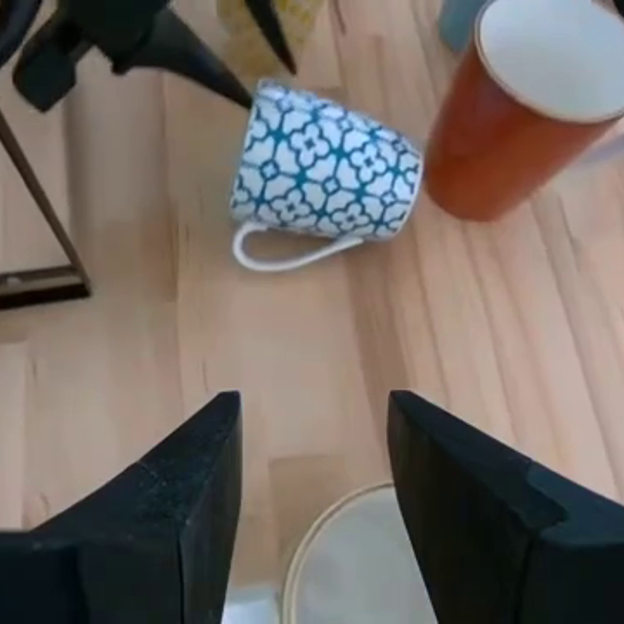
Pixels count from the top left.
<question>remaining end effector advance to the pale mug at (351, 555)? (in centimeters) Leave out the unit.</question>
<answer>14.8</answer>
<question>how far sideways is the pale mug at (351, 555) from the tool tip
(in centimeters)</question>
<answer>3.2 right</answer>
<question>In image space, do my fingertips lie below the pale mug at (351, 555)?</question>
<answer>no</answer>
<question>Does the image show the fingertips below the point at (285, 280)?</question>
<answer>yes</answer>
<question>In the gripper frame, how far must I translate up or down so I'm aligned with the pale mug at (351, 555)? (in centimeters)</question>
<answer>17.8 down</answer>
